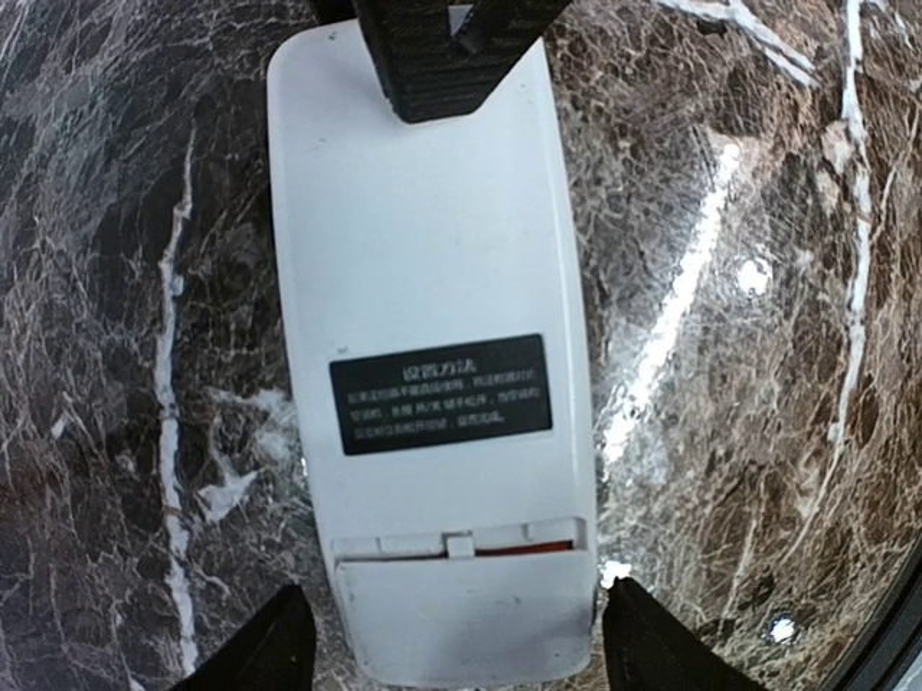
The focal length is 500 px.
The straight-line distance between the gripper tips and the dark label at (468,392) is 0.047m.
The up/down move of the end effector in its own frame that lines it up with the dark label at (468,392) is 0.046m up.
